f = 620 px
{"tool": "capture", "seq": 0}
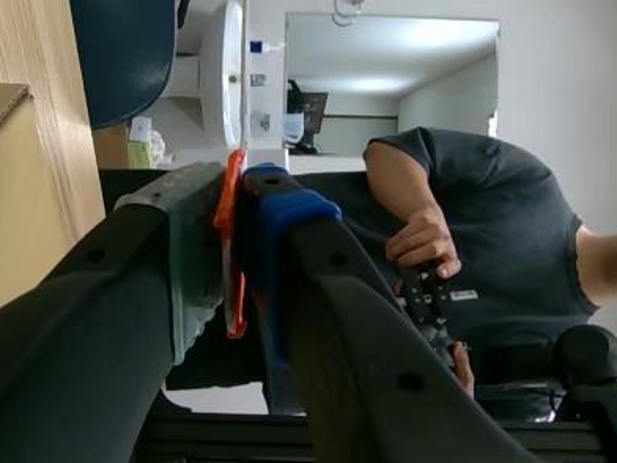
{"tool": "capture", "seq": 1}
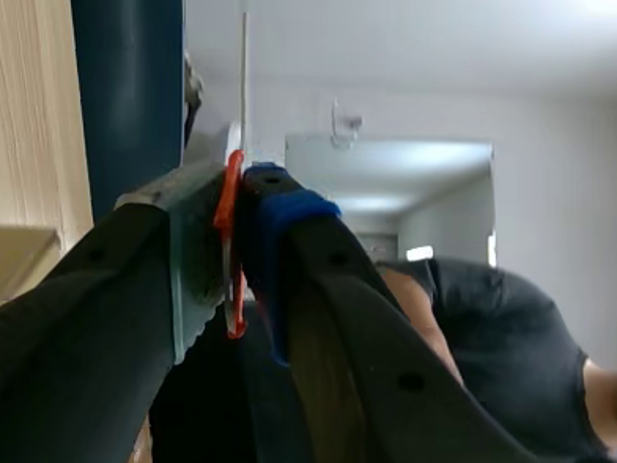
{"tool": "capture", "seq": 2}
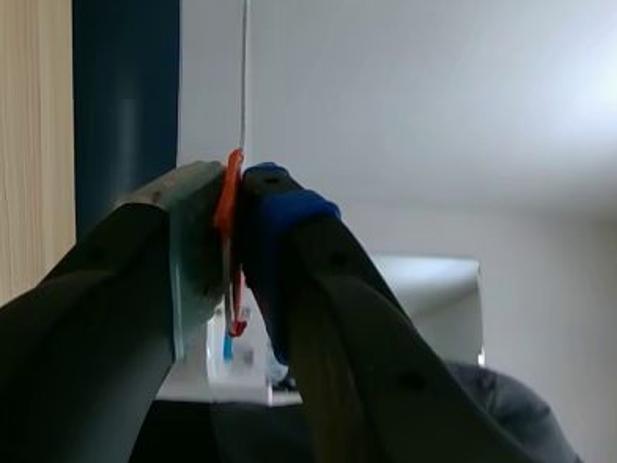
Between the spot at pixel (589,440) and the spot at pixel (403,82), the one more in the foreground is the spot at pixel (403,82).
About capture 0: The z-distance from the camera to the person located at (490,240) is one hundred seven centimetres.
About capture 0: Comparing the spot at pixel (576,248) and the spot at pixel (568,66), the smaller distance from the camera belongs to the spot at pixel (576,248).
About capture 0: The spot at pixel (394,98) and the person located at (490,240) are two hundred thirteen centimetres apart.
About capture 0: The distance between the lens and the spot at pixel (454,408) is seven centimetres.
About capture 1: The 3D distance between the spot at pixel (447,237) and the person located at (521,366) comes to two hundred four centimetres.
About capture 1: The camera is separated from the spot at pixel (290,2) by one hundred ninety centimetres.
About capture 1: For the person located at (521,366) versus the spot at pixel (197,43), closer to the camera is the person located at (521,366).
